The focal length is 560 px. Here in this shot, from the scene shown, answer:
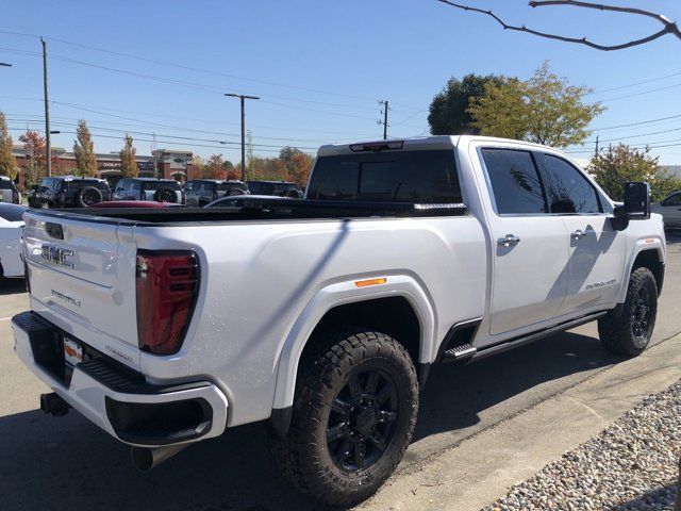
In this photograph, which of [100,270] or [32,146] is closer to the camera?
[100,270]

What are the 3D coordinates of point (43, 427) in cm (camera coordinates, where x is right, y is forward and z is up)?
(-201, 377, -116)

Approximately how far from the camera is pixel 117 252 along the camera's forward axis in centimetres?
233

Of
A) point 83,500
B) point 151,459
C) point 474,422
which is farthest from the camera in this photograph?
point 474,422

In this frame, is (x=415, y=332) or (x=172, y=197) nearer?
(x=415, y=332)

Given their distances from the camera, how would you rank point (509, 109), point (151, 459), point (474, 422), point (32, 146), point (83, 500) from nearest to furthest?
1. point (151, 459)
2. point (83, 500)
3. point (474, 422)
4. point (509, 109)
5. point (32, 146)

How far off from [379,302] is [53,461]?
2163 millimetres

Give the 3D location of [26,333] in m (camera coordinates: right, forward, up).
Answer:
(-1.71, 3.04, -0.43)

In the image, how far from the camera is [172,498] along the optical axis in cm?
298

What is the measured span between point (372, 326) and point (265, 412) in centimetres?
95

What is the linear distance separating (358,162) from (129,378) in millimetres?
2691

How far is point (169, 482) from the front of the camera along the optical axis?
314 cm

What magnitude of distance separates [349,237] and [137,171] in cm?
7517

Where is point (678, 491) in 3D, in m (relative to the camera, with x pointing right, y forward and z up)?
(1.38, 2.29, -0.97)

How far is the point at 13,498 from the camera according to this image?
2.92m

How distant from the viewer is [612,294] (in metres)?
4.91

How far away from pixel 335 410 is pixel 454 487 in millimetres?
916

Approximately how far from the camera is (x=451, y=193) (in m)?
3.77

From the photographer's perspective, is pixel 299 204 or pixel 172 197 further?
pixel 172 197

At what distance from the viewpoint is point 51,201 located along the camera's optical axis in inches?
903

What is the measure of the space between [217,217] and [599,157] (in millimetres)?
27105

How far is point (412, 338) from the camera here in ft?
10.6

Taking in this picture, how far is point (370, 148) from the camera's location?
432 cm
